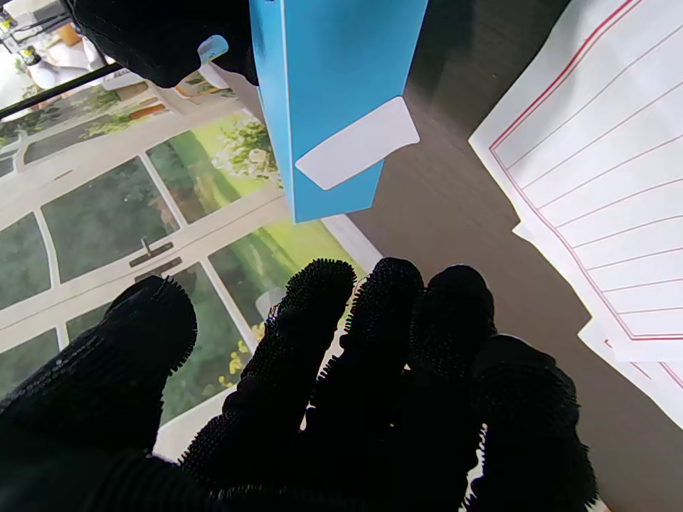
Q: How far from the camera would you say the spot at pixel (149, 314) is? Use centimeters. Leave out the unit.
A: 7.5
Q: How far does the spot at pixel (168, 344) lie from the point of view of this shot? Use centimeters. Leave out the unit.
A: 7.5
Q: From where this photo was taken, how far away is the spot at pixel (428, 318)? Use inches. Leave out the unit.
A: 3.8
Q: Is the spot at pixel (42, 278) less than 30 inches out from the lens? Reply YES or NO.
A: YES.
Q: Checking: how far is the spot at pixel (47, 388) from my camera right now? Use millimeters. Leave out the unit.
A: 56
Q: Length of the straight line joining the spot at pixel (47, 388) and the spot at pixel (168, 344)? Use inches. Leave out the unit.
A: 0.9
